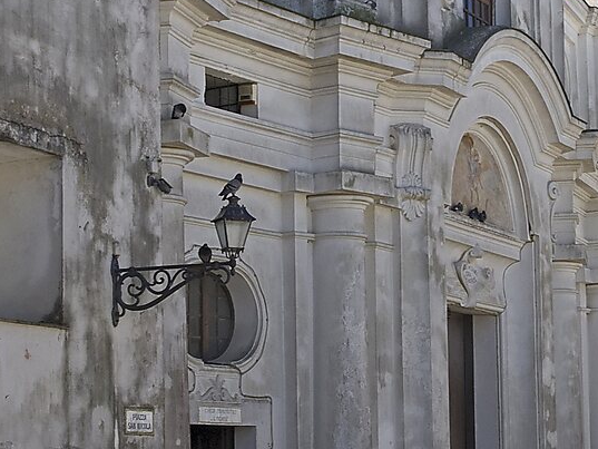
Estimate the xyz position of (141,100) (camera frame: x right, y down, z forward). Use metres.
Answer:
(-1.16, -0.91, 13.16)

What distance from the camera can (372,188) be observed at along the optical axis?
1754 centimetres

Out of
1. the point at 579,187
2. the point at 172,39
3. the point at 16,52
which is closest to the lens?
the point at 16,52

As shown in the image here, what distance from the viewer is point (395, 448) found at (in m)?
17.7

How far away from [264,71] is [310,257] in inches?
73.9

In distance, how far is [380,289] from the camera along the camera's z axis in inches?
699

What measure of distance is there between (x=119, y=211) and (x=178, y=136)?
69.4 inches

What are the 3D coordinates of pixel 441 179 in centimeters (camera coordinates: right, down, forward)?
(151, -47, 1894)

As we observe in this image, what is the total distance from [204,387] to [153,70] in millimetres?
3738

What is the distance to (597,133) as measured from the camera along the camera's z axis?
75.3 feet

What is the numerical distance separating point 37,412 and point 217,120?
5.24 meters

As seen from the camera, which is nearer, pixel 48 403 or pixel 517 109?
pixel 48 403

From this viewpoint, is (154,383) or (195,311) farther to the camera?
(195,311)

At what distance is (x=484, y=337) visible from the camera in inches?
819

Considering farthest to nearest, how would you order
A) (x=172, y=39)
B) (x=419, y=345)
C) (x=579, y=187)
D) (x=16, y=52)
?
(x=579, y=187) → (x=419, y=345) → (x=172, y=39) → (x=16, y=52)

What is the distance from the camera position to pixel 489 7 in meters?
21.4

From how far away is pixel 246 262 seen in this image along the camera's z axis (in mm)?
16808

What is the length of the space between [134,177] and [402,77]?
5849mm

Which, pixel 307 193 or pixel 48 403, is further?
pixel 307 193

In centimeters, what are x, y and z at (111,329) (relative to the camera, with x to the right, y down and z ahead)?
(-132, 74, 1260)

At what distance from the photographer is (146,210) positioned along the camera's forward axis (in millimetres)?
13170

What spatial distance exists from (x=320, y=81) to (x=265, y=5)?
1431 mm

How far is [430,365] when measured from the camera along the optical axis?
1827cm
